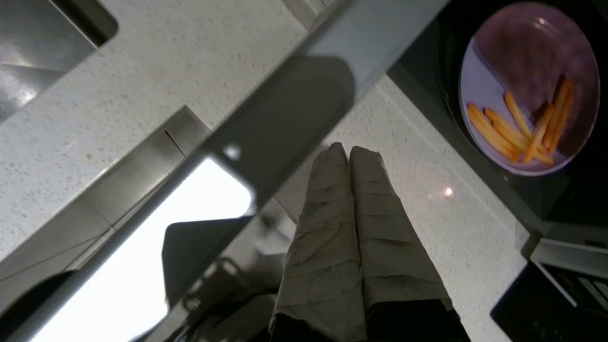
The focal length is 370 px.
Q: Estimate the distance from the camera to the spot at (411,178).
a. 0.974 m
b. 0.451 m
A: b. 0.451 m
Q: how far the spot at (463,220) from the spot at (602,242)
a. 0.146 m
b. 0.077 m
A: a. 0.146 m
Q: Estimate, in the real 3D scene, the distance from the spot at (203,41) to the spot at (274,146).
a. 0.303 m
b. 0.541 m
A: a. 0.303 m
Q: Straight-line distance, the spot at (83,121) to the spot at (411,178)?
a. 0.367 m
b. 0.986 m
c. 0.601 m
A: a. 0.367 m
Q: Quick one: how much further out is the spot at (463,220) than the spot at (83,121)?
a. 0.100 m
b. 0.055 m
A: a. 0.100 m
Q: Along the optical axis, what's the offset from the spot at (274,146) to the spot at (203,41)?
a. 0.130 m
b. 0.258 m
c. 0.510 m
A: b. 0.258 m
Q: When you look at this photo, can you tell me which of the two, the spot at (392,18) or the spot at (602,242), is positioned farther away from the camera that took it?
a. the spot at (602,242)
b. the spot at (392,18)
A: a. the spot at (602,242)
